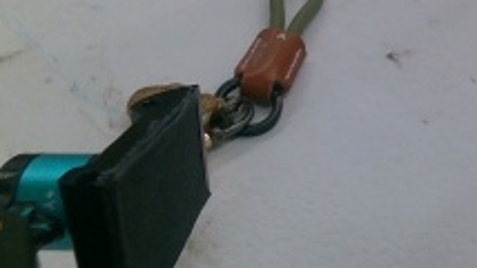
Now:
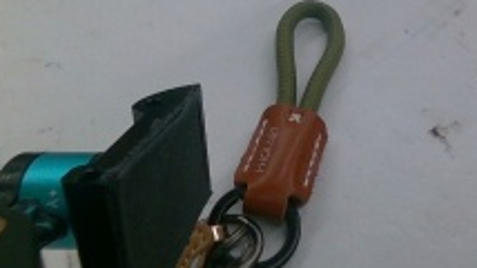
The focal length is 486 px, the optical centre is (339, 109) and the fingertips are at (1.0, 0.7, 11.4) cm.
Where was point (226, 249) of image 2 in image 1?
[226, 113]
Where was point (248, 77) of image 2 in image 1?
[247, 17]
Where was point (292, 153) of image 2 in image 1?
[278, 58]
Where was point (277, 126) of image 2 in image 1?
[268, 41]
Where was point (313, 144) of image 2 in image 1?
[294, 54]
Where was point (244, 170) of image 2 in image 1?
[241, 67]
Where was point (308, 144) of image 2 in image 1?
[291, 54]
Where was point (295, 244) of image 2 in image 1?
[276, 115]
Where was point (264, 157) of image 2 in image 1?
[257, 59]
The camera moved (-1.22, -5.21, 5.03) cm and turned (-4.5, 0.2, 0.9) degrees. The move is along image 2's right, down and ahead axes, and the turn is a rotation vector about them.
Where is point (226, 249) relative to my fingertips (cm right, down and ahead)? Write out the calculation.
Same point in image 1: (226, 113)
Lens distortion: small
Corrected for the turn = (226, 113) rotated by (4.5, -0.2, -0.9) degrees = (224, 77)
Disparity in y = 77 - 249 = -172 px
Pixels from centre = 77 - 109 = -32 px
Depth = (focal length * move down - pixels from centre * move ahead) / disparity = (486 * (-5.21) - (-32) * 5.03) / (-172) = (-2532.06 - (-160.96)) / (-172) = -2371.1 / (-172) = 13.8 cm
Right of the camera = (x - centre x) * depth / focal length = (226 - 339) * 13.8 / 486 = -3.2 cm
Down from the camera = (y - centre y) * depth / focal length = (249 - 109) * 13.8 / 486 = 4.0 cm
From the fingertips = (right, down, depth) - fingertips = (-3.2, 4.0, 13.8) - (1.0, 0.7, 11.4) = (-4.2, 3.3, 2.4) cm
Between the fingers? no
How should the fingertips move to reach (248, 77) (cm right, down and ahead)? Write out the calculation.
Same point in image 1: (247, 17)
Lens distortion: small
Corrected for the turn = (247, 17) rotated by (4.5, -0.2, -0.9) degrees = (242, -22)
Disparity in y = -22 - 77 = -99 px
Pixels from centre = -22 - 109 = -131 px
Depth = (focal length * move down - pixels from centre * move ahead) / disparity = (486 * (-5.21) - (-131) * 5.03) / (-99) = (-2532.06 - (-658.93)) / (-99) = -1873.13 / (-99) = 18.9 cm
Right of the camera = (x - centre x) * depth / focal length = (248 - 339) * 18.9 / 486 = -3.5 cm
Down from the camera = (y - centre y) * depth / focal length = (77 - 109) * 18.9 / 486 = -1.2 cm
From the fingertips = (right, down, depth) - fingertips = (-3.5, -1.2, 18.9) - (1.0, 0.7, 11.4) = (-4.5, -1.9, 7.5) cm
Between the fingers? no
